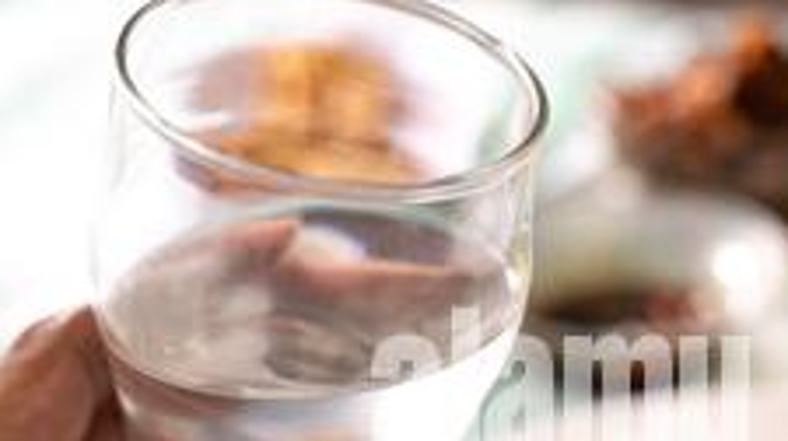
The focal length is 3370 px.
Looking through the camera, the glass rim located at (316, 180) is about 58.8 cm away.
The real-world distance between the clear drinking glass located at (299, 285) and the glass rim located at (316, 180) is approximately 5.2 cm.
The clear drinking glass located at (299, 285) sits 63.7 cm from the camera.
